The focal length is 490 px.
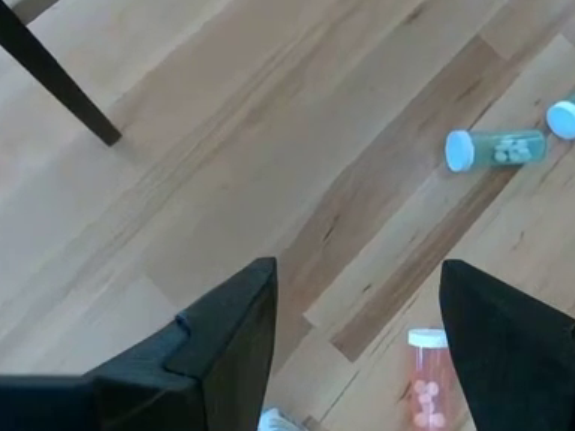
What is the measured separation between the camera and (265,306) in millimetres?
90

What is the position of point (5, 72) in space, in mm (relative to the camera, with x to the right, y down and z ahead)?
(-175, -89, 310)

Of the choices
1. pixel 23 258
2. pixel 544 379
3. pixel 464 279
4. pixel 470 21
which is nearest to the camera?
pixel 544 379

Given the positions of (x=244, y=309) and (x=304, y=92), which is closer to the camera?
(x=244, y=309)

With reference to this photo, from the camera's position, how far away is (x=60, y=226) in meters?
0.301

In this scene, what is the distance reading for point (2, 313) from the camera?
29.4cm

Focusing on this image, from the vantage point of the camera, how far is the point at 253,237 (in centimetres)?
30.7

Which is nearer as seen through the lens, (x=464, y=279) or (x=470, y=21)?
(x=464, y=279)

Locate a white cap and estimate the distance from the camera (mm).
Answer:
(427, 338), 285 mm

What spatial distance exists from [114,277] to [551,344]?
0.898 feet

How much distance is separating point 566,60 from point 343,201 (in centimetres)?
19.8

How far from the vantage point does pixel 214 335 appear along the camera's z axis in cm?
7.0

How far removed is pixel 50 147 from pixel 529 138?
309mm

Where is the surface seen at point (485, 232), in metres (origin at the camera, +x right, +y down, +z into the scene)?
(0.133, 0.012, 0.316)

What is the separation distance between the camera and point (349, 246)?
31.0 centimetres

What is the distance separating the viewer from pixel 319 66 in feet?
1.058

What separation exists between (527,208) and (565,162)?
46 mm

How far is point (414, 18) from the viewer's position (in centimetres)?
33.1
